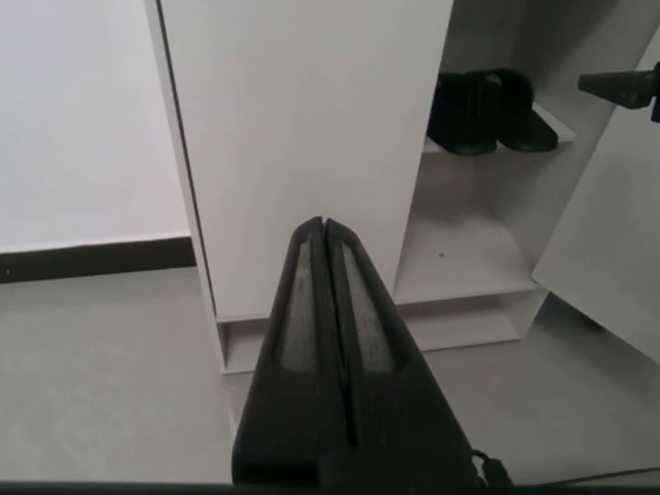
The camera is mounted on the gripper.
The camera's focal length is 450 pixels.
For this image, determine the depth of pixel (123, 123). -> ~54.2 cm
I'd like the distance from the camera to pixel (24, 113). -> ~51.0 cm
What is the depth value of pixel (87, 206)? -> ~60.3 cm
